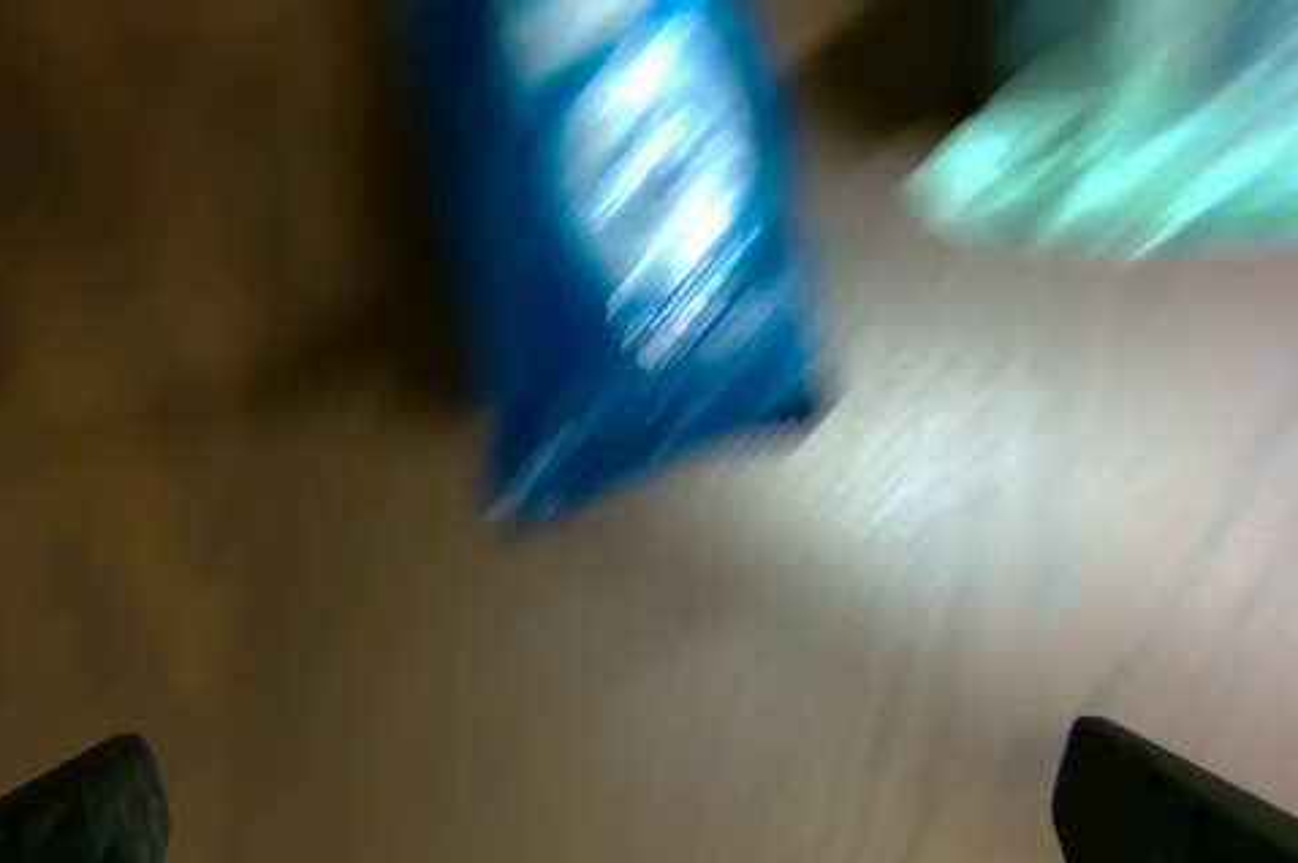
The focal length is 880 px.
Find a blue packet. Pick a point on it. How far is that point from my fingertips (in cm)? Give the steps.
Where the fingertips would meet: at (593, 808), depth ≈ 9.5 cm
Blue packet: at (644, 248), depth ≈ 12.3 cm
Ahead = object depth - fingertip depth = 12.3 - 9.5 = 2.8 cm
Right of the fingertips ≈ 0.7 cm
Down from the fingertips ≈ -6.8 cm
Straight-line distance = √(ahead² + right² + down²) = √(2.8² + 0.7² + (-6.8)²) = 7.4 cm
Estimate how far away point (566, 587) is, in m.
0.17
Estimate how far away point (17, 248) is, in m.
0.13
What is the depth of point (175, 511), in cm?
15.2
